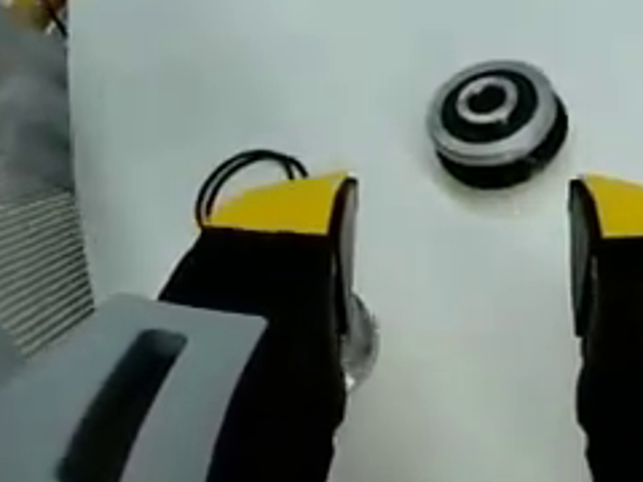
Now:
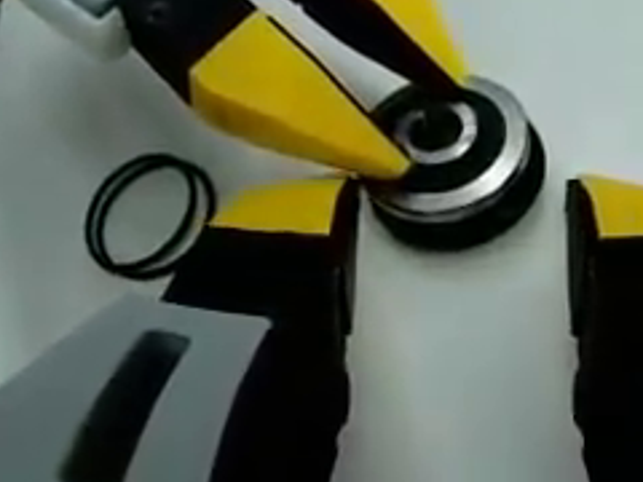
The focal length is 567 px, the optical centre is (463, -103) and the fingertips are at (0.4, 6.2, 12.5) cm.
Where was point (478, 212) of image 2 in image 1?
[515, 159]
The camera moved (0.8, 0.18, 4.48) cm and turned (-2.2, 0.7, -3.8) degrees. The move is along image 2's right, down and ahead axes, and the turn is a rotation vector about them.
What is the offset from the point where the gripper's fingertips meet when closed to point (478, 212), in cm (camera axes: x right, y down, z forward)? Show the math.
Same point in image 1: (515, 159)
Lens distortion: too large to triangulate
Depth by eye ≈ 10.9 cm
Right of the camera ≈ 0.3 cm
Down from the camera ≈ 6.8 cm
Offset = (right, down, depth) − fingertips = (0.3, 6.8, 10.9) − (0.4, 6.2, 12.5) = (-0.1, 0.6, -1.6) cm
Between the fingers? yes
